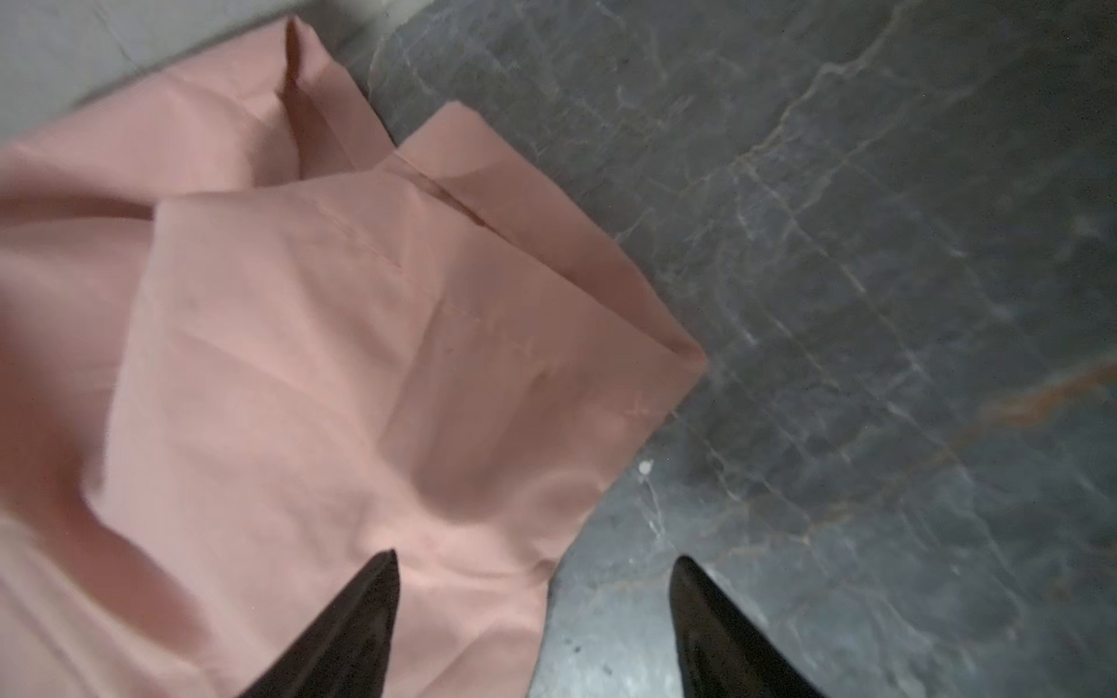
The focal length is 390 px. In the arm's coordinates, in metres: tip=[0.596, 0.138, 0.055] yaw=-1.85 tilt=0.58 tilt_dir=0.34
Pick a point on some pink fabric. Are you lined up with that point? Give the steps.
Pink fabric: pixel (281, 401)
Spot straight below the gripper: (573, 514)
Offset right in the image ≈ -0.067 m
Offset up in the image ≈ 0.037 m
Image right, in the arm's axes = (cos(yaw), sin(yaw)) = (cos(-1.85), sin(-1.85)) = (-0.276, -0.961)
Image up, in the arm's axes = (-sin(yaw), cos(yaw)) = (0.961, -0.276)
Move = offset right · image right + offset up · image up = -0.067 · (-0.276, -0.961) + 0.037 · (0.961, -0.276) = (0.054, 0.054) m
New position = tip + move = (0.596, 0.138) + (0.054, 0.054) = (0.650, 0.192) m
Distance to move = √(0.054² + 0.054²) = 0.076 m
Lined up (within 0.02 m)? 0.076 ≥ 0.02, so no
